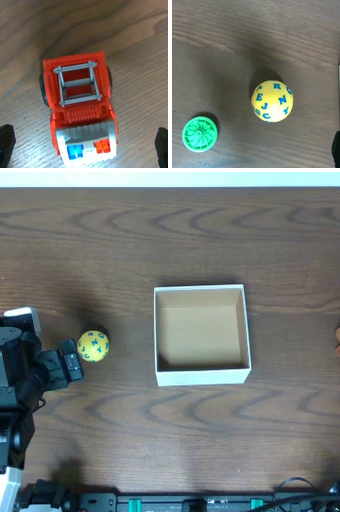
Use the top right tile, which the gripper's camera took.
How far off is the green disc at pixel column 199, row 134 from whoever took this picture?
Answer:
255 millimeters or so.
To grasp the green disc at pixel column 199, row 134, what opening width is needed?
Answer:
Maybe 52 millimeters.
